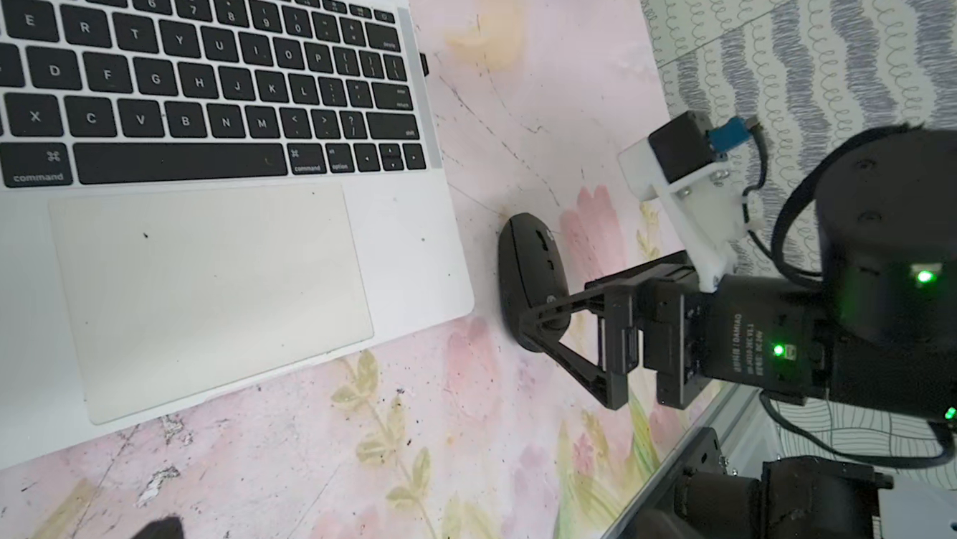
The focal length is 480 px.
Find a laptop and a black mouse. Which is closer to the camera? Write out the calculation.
Laptop: at (93, 192), depth ≈ 19.9 cm
Black mouse: at (532, 282), depth ≈ 34.5 cm
Depths: 19.9 < 34.5
Closer: laptop
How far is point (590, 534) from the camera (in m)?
0.382
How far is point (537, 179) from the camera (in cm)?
41.4
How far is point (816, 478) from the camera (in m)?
0.371
